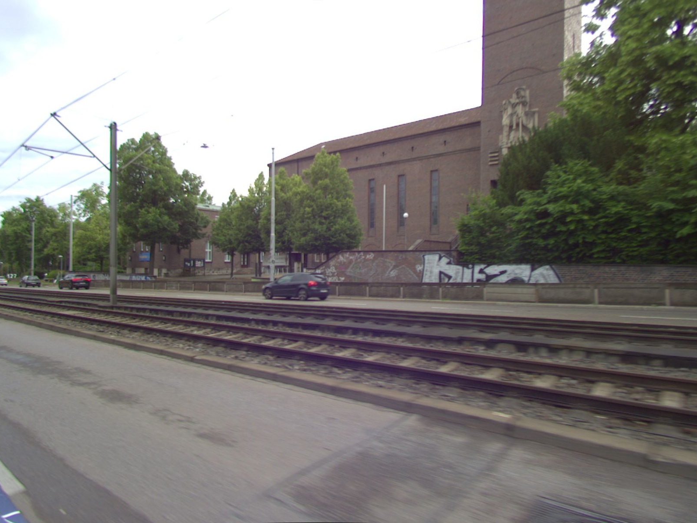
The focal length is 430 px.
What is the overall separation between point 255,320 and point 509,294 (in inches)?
442

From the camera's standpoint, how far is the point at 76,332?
10835 mm

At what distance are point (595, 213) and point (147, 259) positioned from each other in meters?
50.4

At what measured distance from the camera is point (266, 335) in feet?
35.5

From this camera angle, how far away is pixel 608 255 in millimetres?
18633

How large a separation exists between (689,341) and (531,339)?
2.41m

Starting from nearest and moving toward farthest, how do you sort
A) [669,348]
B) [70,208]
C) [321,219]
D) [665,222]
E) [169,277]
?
1. [669,348]
2. [665,222]
3. [321,219]
4. [169,277]
5. [70,208]

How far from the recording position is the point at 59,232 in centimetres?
7484

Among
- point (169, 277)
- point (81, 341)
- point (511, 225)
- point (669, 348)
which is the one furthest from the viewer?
point (169, 277)

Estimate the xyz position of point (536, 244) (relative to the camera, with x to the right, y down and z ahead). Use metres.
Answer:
(8.23, -0.74, 19.69)

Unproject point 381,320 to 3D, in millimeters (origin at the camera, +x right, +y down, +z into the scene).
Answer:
(923, 1638, 12589)

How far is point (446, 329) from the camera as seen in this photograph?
393 inches

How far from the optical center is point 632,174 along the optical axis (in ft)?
66.8

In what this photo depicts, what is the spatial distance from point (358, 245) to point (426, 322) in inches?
1036

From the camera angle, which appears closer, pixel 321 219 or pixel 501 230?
pixel 501 230

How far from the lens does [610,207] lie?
18.2m

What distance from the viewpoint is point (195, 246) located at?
53880mm

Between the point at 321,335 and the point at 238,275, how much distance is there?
50752 millimetres

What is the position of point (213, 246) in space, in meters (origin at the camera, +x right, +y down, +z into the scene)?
(-14.85, -1.57, 46.89)

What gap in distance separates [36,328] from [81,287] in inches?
1349

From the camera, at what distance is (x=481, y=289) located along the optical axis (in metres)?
19.7

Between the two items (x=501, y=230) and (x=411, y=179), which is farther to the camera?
(x=411, y=179)

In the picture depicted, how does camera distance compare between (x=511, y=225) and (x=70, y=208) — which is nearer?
(x=511, y=225)
